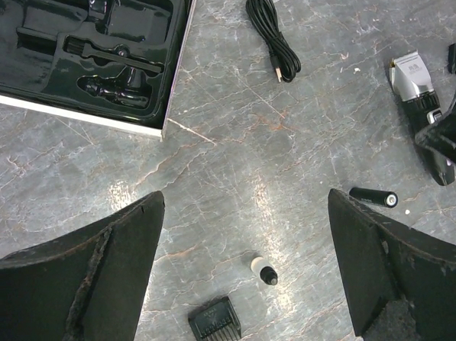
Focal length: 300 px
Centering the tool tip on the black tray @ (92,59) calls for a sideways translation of 5.4 inches to the left.
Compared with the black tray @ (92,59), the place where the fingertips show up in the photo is lower.
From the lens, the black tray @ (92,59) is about 10.3 inches away.
